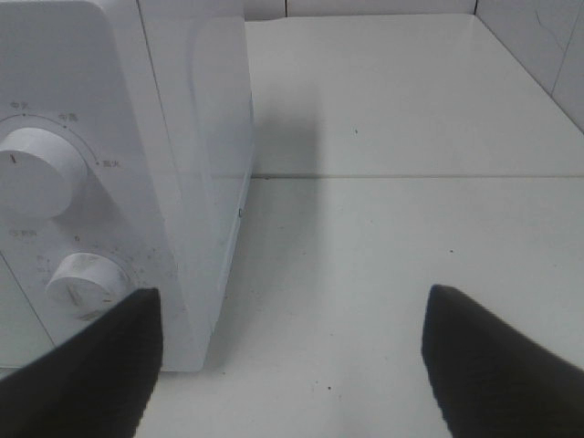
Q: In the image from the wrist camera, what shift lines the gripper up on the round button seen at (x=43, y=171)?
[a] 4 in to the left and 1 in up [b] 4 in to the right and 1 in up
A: a
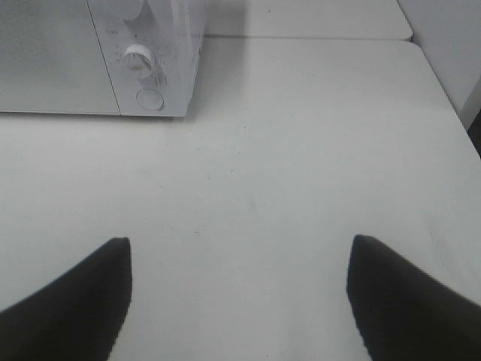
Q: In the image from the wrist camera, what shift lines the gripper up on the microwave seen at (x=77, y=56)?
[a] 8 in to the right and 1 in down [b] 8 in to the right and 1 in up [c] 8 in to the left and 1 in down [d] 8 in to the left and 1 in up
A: d
